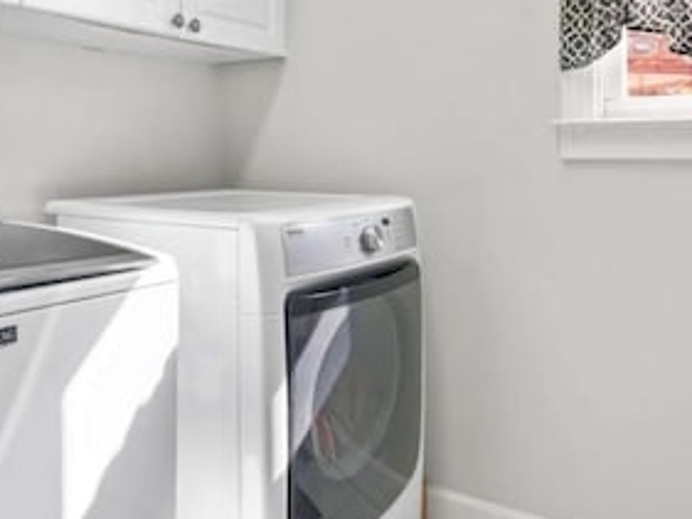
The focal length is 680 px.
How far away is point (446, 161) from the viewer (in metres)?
2.00

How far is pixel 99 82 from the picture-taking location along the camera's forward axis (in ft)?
6.49

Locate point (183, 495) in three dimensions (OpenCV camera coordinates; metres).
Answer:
(-0.36, 0.50, 1.58)

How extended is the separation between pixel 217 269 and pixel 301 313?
20 centimetres

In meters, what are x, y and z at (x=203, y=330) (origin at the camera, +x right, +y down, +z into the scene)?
(-0.31, 0.14, 1.49)

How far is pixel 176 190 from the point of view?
230cm

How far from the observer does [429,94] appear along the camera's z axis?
6.56ft

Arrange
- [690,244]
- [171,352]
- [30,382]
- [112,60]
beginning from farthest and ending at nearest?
[112,60], [690,244], [171,352], [30,382]

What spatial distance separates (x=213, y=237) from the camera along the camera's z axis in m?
1.44

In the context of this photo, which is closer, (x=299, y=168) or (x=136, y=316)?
(x=136, y=316)

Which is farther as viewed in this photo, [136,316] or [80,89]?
[80,89]

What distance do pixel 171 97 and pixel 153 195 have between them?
1.17 ft

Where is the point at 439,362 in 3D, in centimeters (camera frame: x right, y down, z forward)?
(28, 30, 211)

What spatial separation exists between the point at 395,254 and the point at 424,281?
357 millimetres

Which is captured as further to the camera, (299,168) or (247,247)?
(299,168)

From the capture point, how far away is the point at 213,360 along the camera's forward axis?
4.87 ft

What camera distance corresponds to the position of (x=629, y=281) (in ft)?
5.90

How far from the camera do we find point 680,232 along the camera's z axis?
1712 mm

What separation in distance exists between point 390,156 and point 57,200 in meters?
0.97

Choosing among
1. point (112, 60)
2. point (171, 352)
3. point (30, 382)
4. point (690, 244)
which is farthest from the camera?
point (112, 60)

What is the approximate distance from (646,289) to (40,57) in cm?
172

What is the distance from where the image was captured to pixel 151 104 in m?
2.17

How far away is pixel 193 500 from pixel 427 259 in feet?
3.06
